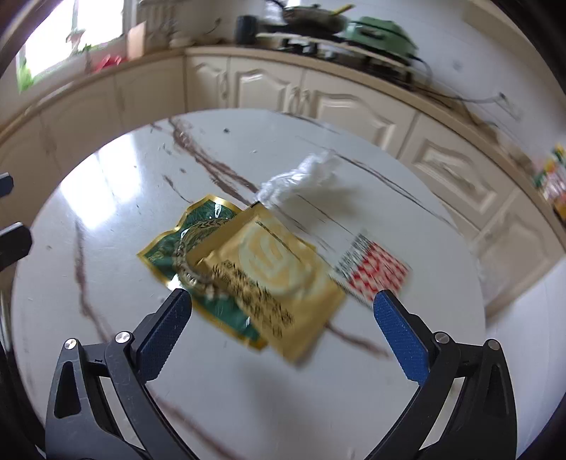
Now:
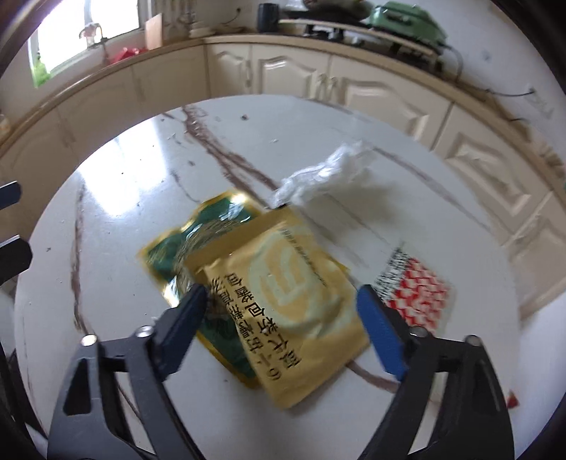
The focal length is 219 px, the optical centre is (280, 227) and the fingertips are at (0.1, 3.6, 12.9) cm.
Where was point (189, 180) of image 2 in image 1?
[182, 185]
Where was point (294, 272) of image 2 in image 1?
[274, 253]
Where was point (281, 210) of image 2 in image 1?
[255, 206]
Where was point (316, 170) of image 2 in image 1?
[290, 175]
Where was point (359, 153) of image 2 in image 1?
[326, 160]
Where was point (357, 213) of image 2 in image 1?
[324, 210]
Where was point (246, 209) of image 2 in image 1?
[228, 208]
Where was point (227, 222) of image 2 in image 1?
[216, 220]
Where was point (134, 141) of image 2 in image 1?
[127, 149]
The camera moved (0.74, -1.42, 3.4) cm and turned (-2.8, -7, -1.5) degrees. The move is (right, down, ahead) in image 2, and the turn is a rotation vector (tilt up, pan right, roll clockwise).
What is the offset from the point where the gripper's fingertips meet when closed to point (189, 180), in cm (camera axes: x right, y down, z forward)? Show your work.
Match in image 1: (182, 185)
Lens distortion: too large to triangulate
Depth by eye ≈ 17.9 cm
Right of the camera ≈ -8.1 cm
Down from the camera ≈ -4.2 cm
Offset = (right, down, depth) - fingertips = (-8.1, -4.2, 17.9) - (0.1, 3.6, 12.9) = (-8.2, -7.8, 5.0) cm
Would the fingertips close on that exact spot? no
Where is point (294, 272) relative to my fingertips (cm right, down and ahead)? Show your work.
Match in image 1: (274, 253)
Lens distortion: small
Without the rotation = (274, 253) rotated by (2.8, 7, 1.5) degrees = (300, 242)
Shift in y = 242 - 272 = -30 px
Pixels from centre = 242 - 227 = 15 px
Depth = (focal length * move down - pixels from centre * move ahead) / shift = (219 * (-1.42) - 15 * 3.4) / (-30) = (-310.98 - 51) / (-30) = -361.98 / (-30) = 12.1 cm
Right of the camera = (x - centre x) * depth / focal length = (294 - 280) * 12.1 / 219 = 0.8 cm
Down from the camera = (y - centre y) * depth / focal length = (272 - 227) * 12.1 / 219 = 2.5 cm
Offset = (right, down, depth) - fingertips = (0.8, 2.5, 12.1) - (0.1, 3.6, 12.9) = (0.7, -1.1, -0.8) cm
Would the fingertips close on that exact spot? maybe
